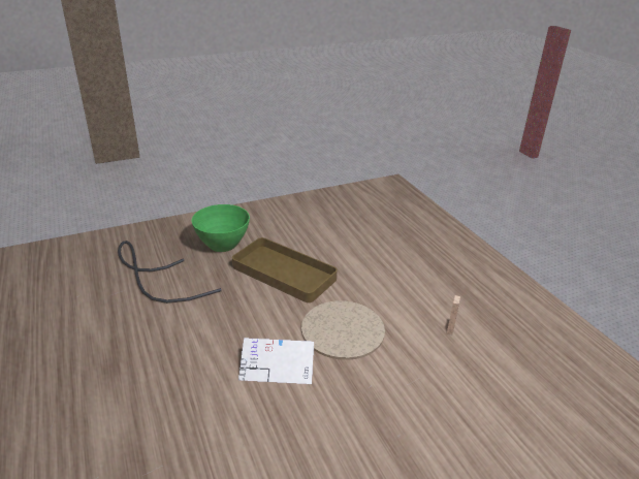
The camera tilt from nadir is 57 deg.
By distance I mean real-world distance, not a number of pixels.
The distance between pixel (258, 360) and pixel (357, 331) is 132 millimetres.
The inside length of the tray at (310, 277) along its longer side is 140 millimetres.
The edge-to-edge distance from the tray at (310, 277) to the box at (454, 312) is 167 millimetres.
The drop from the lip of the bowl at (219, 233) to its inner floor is 44 millimetres.
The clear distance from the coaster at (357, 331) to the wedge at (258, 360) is 5 millimetres.
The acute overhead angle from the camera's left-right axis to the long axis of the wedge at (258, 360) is 2 deg.
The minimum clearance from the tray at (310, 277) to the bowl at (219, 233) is 15 millimetres.
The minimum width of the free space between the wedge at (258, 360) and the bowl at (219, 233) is 196 millimetres.
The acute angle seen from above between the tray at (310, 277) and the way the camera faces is 57 deg.
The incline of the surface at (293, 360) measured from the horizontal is 24 deg.
